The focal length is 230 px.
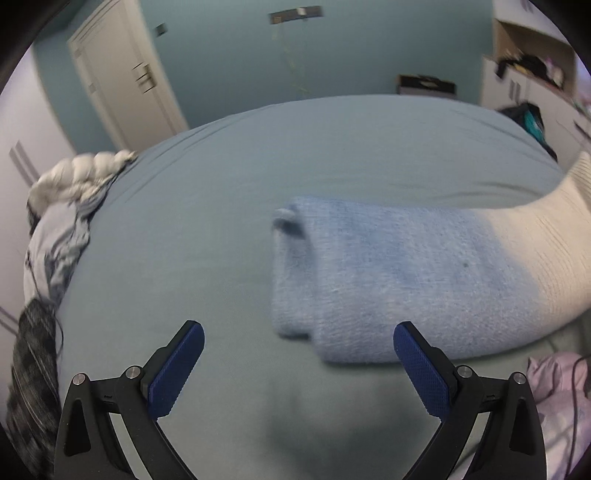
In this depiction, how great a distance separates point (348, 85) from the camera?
118.4 centimetres

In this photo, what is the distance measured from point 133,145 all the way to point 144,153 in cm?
159.3

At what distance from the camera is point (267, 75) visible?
3.833 feet

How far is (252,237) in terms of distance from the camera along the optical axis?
0.760 ft

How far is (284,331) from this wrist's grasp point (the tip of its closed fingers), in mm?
38

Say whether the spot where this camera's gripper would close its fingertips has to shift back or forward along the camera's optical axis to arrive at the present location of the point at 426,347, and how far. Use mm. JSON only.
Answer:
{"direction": "back", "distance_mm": 51}

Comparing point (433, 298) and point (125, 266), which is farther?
point (125, 266)

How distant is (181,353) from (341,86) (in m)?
1.642

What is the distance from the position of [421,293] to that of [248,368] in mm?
133

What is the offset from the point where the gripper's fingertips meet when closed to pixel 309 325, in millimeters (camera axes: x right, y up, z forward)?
(7, -15, 23)

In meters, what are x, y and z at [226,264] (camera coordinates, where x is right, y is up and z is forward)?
(-0.073, -0.011, 0.218)

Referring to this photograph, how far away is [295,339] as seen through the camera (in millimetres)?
163

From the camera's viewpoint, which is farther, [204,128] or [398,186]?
[204,128]

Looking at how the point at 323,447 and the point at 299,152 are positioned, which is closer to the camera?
the point at 323,447

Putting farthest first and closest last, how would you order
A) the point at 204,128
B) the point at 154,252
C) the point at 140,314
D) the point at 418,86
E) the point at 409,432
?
the point at 418,86
the point at 204,128
the point at 154,252
the point at 140,314
the point at 409,432

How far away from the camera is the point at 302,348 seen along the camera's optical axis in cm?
15.8

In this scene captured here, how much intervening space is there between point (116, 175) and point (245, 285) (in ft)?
2.528

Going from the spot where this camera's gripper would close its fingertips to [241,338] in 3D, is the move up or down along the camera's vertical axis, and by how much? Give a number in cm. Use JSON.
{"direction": "down", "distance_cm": 3.3}

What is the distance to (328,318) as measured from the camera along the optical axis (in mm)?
130

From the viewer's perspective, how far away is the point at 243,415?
13.3 centimetres

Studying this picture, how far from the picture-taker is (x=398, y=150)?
27.1 cm

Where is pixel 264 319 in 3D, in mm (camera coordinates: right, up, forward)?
(-29, -53, 176)

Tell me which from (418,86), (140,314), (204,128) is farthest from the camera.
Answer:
(418,86)

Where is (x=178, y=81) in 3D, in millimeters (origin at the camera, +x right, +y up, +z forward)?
(-913, 1297, 1145)

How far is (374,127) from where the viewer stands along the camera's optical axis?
0.323 m

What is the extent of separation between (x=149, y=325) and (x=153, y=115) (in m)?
2.013

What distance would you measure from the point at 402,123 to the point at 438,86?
1.295 m
